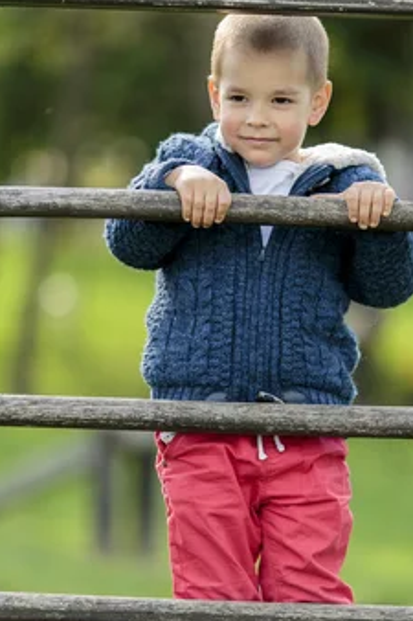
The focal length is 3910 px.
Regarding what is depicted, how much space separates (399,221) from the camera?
6.11m

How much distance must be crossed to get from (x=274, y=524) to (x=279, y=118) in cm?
67

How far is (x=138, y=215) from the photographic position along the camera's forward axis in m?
6.04

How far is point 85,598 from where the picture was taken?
20.5 ft

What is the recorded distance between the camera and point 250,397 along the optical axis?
6424 millimetres

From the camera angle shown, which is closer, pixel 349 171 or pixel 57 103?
pixel 349 171

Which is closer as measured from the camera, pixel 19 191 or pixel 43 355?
pixel 19 191

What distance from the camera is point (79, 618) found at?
6181mm

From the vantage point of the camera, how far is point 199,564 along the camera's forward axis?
6.42 m

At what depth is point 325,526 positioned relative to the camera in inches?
254

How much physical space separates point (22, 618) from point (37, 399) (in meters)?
0.35

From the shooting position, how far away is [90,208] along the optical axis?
5.99m

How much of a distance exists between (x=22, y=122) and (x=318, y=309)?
3780 cm

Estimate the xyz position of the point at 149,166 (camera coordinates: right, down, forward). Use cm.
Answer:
(-9, -23, 634)

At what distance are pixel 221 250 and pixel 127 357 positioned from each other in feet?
145

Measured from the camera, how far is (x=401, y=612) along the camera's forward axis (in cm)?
616

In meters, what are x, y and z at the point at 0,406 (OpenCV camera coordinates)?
(-0.32, 0.15, 6.12)

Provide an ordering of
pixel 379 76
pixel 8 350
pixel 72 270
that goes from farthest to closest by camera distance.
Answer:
1. pixel 72 270
2. pixel 8 350
3. pixel 379 76

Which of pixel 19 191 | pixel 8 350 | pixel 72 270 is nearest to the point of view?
pixel 19 191

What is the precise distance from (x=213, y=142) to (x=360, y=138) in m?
39.4

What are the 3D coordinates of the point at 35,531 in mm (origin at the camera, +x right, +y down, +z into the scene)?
(-1253, 1623, 28700)

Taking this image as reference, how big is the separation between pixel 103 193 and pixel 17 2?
346 millimetres

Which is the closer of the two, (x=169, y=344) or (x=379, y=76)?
(x=169, y=344)
